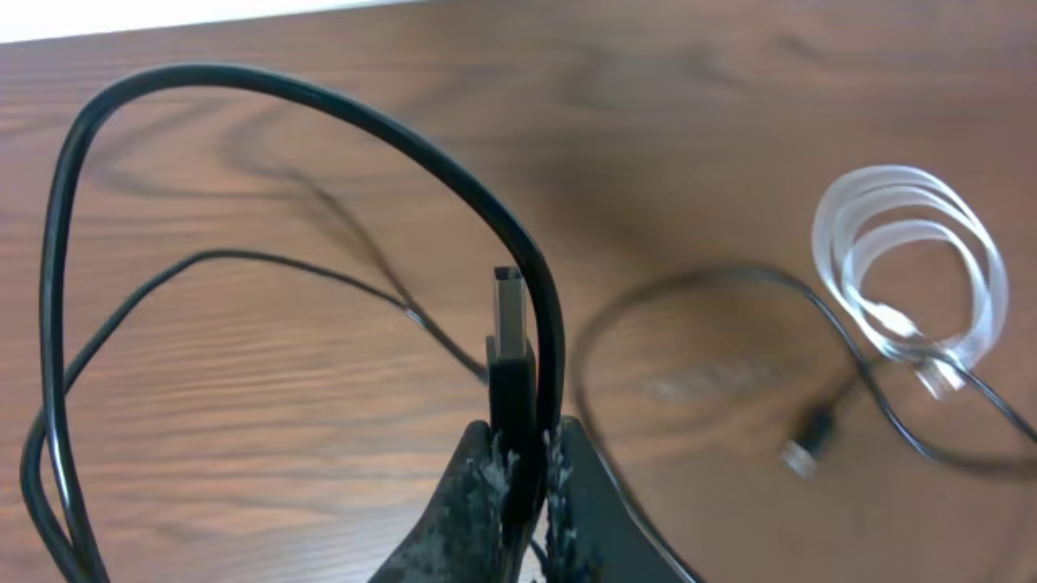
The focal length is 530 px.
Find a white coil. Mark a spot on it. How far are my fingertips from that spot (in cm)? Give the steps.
Where the fingertips would meet: at (512, 482), depth ≈ 9.5 cm
White coil: at (880, 188), depth ≈ 37.2 cm
Ahead = object depth - fingertip depth = 37.2 - 9.5 = 27.7 cm
Right of the fingertips ≈ 26.2 cm
Down from the fingertips ≈ -10.7 cm
Distance = √(ahead² + right² + down²) = √(27.7² + 26.2² + (-10.7)²) = 39.6 cm
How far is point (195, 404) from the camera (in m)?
0.327
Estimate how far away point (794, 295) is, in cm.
35.3
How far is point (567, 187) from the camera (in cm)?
36.5
